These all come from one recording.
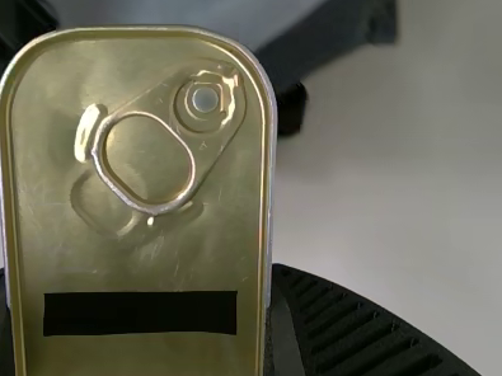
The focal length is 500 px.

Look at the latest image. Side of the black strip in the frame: left.
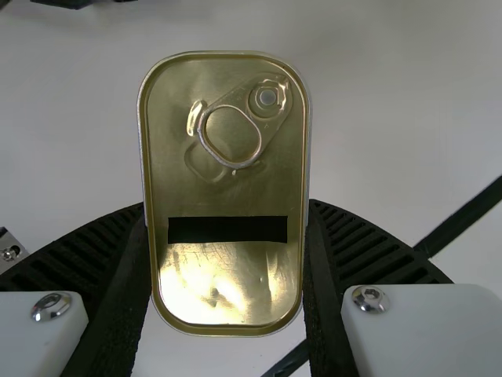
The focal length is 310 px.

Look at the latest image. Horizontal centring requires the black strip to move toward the left.
